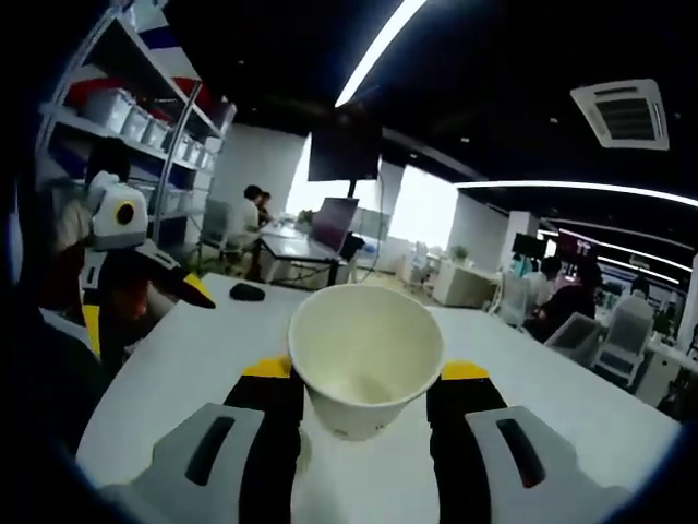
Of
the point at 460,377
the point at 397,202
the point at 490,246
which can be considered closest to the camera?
the point at 460,377

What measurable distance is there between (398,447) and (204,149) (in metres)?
3.105

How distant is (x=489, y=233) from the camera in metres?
6.230

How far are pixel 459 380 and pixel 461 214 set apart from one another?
21.413ft

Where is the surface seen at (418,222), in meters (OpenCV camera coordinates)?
(1.389, -0.801, 5.629)

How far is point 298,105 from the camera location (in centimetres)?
338.1

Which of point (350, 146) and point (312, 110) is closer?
point (350, 146)

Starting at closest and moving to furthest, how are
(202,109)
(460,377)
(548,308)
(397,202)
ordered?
(460,377), (548,308), (202,109), (397,202)

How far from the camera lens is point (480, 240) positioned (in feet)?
20.225

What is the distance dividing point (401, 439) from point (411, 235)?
5553 mm

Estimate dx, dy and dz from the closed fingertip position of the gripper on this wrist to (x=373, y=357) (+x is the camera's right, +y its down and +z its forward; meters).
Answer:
(-0.005, 0.008, 0.004)

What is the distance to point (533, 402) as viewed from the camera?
32.3 centimetres

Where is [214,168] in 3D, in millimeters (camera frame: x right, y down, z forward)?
(-2317, -1336, 2888)

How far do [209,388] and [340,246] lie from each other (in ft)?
2.262

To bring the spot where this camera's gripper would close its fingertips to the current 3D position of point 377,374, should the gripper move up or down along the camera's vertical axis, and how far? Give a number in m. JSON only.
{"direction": "down", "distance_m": 0.020}

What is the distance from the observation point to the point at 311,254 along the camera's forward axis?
859 millimetres

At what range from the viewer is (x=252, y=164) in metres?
4.203

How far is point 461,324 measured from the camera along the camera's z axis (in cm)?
78.6

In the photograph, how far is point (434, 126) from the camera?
10.902 ft

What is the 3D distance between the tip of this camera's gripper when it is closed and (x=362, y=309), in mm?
26

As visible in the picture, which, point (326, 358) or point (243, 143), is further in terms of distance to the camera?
point (243, 143)

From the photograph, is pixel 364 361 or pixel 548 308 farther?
pixel 548 308

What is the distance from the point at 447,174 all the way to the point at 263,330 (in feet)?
19.491

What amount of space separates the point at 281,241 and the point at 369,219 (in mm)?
4249

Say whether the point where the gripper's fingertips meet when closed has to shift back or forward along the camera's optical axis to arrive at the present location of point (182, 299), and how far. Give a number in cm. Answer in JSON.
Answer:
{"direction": "forward", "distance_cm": 7.6}

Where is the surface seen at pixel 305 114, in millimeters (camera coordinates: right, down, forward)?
(-1068, -2638, 3686)

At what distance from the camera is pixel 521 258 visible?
3.583 m
